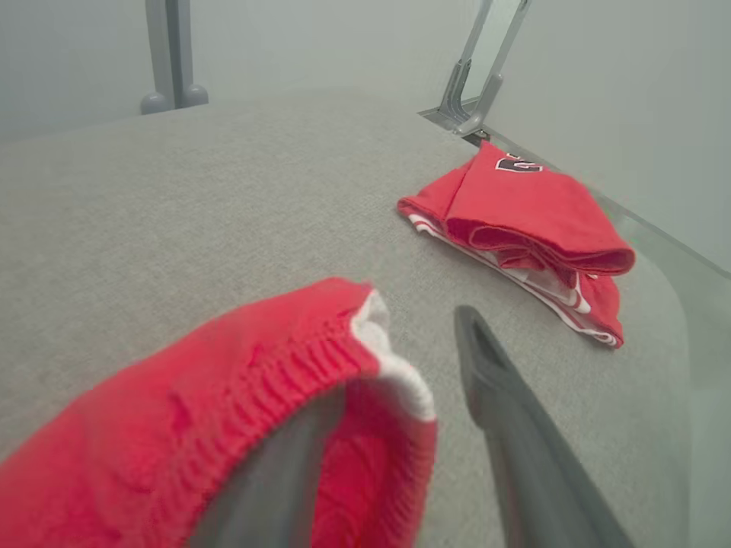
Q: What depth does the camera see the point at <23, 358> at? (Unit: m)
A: 0.15
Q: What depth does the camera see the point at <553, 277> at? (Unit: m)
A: 0.24
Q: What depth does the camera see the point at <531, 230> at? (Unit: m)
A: 0.22
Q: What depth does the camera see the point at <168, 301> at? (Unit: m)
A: 0.19
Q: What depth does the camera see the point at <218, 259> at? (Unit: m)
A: 0.21
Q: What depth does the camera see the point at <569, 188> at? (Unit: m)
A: 0.28
